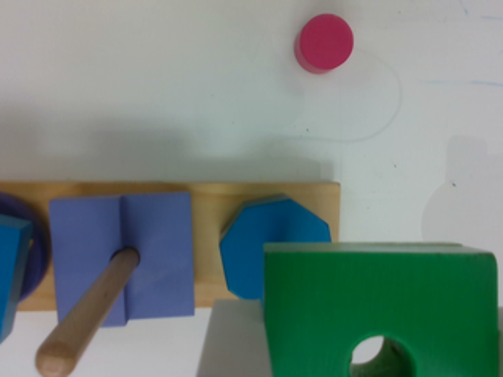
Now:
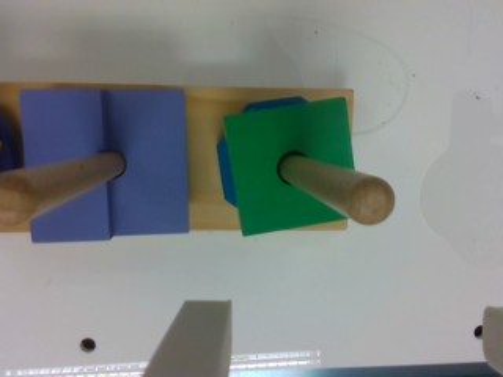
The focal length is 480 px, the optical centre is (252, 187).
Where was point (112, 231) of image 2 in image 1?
[127, 316]
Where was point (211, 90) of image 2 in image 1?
[214, 185]
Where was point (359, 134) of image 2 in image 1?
[347, 218]
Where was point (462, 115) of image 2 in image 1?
[440, 200]
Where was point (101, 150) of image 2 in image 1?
[118, 249]
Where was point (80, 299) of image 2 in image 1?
[98, 365]
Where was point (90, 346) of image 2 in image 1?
out of view
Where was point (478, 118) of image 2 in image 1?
[455, 203]
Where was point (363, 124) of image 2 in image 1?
[351, 209]
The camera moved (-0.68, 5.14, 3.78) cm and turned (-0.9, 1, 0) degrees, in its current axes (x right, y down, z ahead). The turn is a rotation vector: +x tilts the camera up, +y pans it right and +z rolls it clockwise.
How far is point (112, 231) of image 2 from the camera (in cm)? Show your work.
In image 1: (127, 316)
Lens distortion: small
With the camera's turn undone = (127, 316) rotated by (0.9, -1, 0) degrees = (119, 309)
Parallax in y = 309 - 231 = 78 px
Pixels from centre = 309 - 187 = 122 px
Depth = (focal length * move down - pixels from centre * move ahead) / parallax = (480 * 5.14 - 122 * 3.78) / 78 = (2467.2 - 461.16) / 78 = 2006.04 / 78 = 25.7 cm
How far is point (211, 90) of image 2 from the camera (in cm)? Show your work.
In image 1: (214, 185)
Lens distortion: small
With the camera's turn undone = (214, 185) rotated by (0.9, -1, 0) degrees = (206, 177)
Parallax in y = 177 - 90 = 87 px
Pixels from centre = 177 - 187 = -10 px
Depth = (focal length * move down - pixels from centre * move ahead) / parallax = (480 * 5.14 - (-10) * 3.78) / 87 = (2467.2 - (-37.8)) / 87 = 2505 / 87 = 28.8 cm
